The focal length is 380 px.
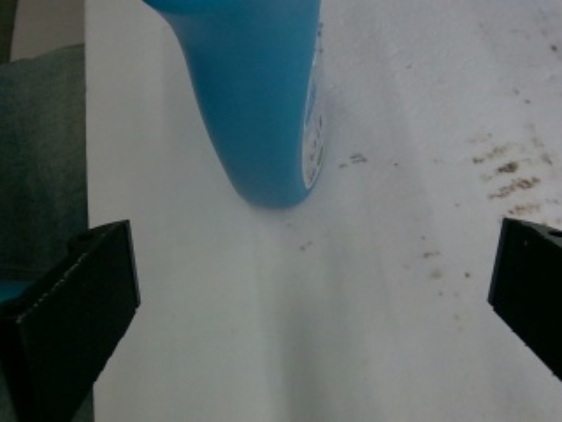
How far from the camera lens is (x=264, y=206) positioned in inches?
8.42

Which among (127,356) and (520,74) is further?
(520,74)

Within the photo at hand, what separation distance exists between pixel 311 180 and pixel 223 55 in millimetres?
99

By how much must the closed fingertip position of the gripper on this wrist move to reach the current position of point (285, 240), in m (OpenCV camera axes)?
(-0.004, 0.009, 0.096)

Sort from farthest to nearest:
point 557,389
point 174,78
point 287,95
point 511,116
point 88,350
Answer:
point 174,78, point 511,116, point 557,389, point 287,95, point 88,350

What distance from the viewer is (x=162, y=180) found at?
0.227m

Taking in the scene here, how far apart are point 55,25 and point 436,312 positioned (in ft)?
5.085

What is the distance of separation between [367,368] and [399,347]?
0.73 inches

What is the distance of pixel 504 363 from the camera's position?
0.180 meters

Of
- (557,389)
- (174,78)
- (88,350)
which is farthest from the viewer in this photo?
(174,78)

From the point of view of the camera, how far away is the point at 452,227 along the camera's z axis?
0.202 metres

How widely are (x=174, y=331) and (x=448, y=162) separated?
174 millimetres

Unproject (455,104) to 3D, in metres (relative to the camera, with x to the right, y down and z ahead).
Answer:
(0.102, -0.062, 0.224)

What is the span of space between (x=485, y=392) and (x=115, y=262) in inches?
6.90

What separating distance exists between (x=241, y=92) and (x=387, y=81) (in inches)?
5.25

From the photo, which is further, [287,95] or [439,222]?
[439,222]

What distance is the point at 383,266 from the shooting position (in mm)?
199

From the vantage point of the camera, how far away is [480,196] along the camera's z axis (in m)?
0.206

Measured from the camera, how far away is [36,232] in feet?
0.991

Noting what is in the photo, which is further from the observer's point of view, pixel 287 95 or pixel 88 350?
pixel 287 95

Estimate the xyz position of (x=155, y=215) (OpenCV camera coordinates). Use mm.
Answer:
(-73, 3, 220)

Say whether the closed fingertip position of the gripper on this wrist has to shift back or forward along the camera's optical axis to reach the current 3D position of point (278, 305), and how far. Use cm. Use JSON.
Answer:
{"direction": "forward", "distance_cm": 8.5}

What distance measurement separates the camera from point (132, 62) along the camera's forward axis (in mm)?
257

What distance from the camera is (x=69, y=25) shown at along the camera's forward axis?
127.9 centimetres

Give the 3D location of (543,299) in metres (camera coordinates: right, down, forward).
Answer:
(0.057, 0.019, 0.083)

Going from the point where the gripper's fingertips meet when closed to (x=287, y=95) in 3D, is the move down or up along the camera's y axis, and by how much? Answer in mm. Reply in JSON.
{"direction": "up", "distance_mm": 49}

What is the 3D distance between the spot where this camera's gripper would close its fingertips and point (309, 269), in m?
0.093
